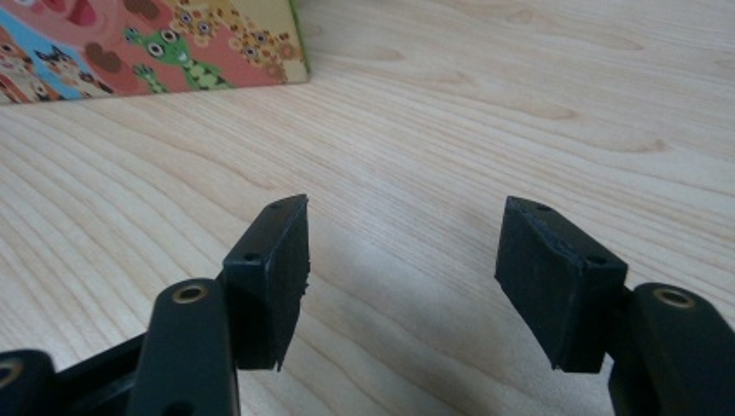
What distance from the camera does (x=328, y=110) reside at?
0.565ft

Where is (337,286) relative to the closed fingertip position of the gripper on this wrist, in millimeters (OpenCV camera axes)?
(-19, 20, 14)

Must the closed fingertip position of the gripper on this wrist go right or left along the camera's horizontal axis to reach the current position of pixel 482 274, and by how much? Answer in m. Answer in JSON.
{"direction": "right", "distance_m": 0.029}

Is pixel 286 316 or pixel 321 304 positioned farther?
pixel 321 304

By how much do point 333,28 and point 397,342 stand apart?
16.9 cm

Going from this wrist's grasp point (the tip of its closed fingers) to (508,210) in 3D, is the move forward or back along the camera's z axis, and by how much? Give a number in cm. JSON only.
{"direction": "back", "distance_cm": 1.9}

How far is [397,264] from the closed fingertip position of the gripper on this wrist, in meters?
0.02

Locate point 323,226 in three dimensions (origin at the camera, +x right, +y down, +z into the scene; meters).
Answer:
(-0.016, 0.007, 0.139)

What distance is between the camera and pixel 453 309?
119 mm

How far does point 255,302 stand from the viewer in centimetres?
7.0

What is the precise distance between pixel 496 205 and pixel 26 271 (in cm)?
17.6

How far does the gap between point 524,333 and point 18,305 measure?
0.17 metres

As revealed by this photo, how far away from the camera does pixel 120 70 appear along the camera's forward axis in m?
0.18

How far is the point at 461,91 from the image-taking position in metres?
0.17

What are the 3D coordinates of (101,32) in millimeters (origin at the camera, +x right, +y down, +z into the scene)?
(-117, -78, 165)

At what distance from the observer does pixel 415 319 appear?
0.12 m

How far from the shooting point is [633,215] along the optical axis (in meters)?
0.13

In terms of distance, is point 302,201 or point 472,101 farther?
point 472,101

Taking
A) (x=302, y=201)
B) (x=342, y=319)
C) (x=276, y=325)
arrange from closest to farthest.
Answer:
(x=276, y=325), (x=302, y=201), (x=342, y=319)

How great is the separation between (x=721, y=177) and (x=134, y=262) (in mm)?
216

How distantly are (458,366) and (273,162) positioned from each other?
105mm

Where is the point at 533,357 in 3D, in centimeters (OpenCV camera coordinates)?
(4.8, 4.4, 10.9)

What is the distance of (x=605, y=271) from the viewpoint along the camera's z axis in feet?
0.22

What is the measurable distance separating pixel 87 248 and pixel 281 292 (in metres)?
0.11

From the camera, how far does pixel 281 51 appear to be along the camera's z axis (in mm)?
171

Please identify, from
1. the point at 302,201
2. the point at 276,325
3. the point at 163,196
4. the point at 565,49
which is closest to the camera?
the point at 276,325
